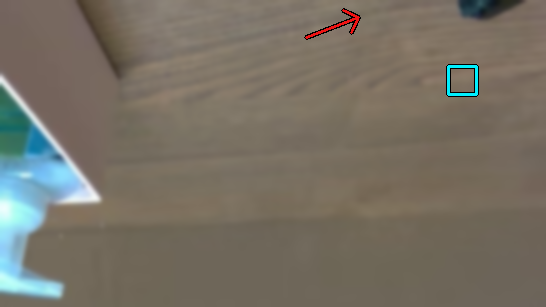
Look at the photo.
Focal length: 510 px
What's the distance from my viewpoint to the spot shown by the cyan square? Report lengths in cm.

approximately 40 centimeters

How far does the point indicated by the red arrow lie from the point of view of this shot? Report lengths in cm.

approximately 34 centimeters

